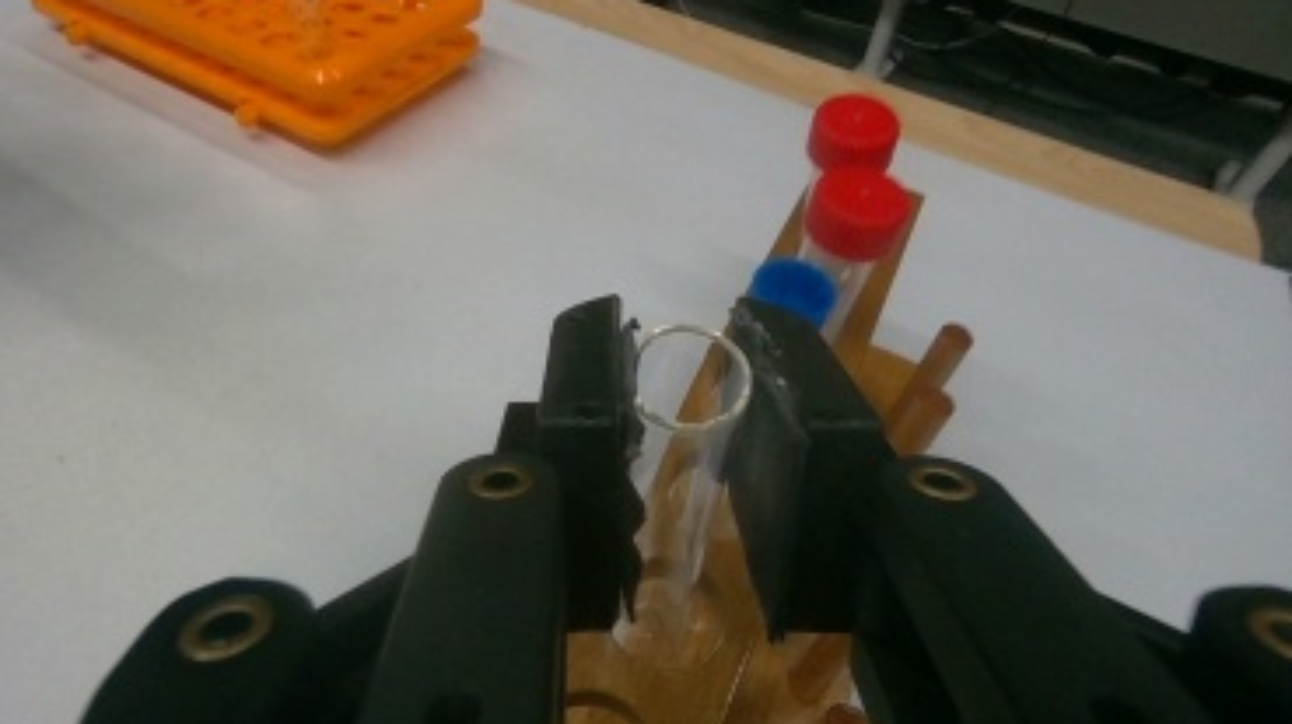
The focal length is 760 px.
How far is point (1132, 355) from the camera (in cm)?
31.9
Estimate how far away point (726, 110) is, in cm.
43.2
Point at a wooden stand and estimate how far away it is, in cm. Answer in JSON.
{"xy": [758, 694], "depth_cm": 20.1}
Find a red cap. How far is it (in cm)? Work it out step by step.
Location: (856, 211)
Edge pixels: (809, 202), (904, 226)
Size in pixels = √((904 - 809)² + (226 - 202)²) = 98 px
Real size ≈ 2.0 cm
Distance from the camera = focal length × real size / size in pixels = 760 × 2.0 / 98 = 15.5 cm
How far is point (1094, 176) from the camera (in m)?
0.446
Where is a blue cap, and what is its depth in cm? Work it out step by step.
Location: (789, 281)
Edge pixels: (756, 269), (833, 303)
Size in pixels = √((833 - 756)² + (303 - 269)²) = 84 px
Real size ≈ 1.6 cm
Distance from the camera = focal length × real size / size in pixels = 760 × 1.6 / 84 = 14.5 cm
